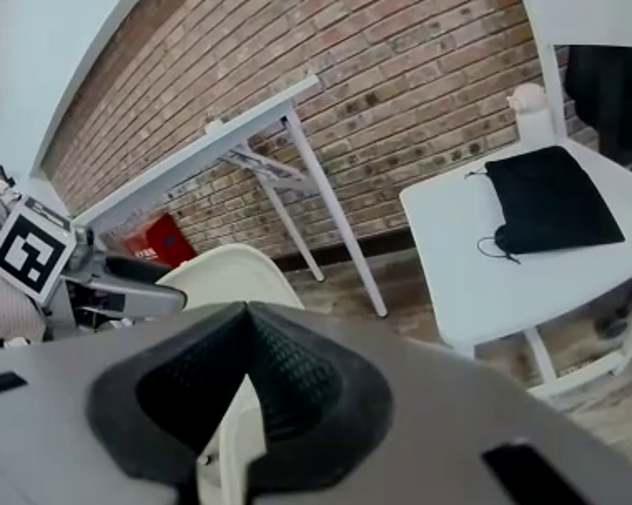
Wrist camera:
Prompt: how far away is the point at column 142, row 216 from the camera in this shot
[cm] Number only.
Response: 131.3

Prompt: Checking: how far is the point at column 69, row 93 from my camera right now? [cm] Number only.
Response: 73.0

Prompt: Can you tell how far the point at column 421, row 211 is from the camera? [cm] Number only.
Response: 48.3

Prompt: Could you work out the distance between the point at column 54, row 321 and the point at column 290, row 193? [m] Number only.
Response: 0.913

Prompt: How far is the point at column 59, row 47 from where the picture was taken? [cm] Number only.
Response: 51.8

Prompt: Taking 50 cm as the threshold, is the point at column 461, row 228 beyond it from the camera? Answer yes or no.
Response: no

